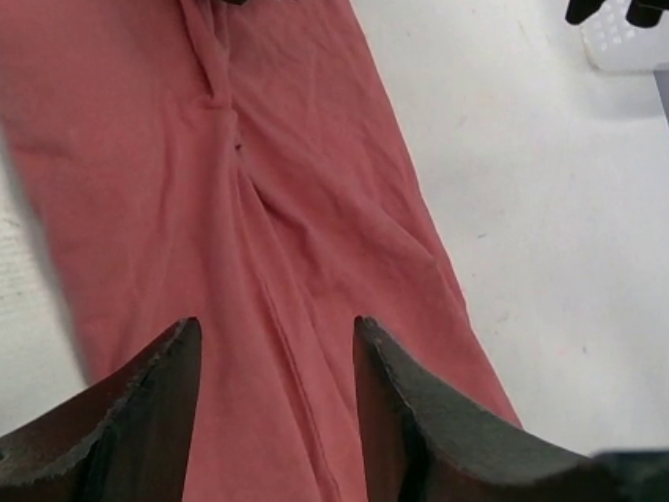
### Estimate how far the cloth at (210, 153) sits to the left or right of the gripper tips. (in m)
0.039 to the left

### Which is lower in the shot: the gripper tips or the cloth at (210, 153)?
the gripper tips

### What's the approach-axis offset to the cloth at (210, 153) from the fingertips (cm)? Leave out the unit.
13.7

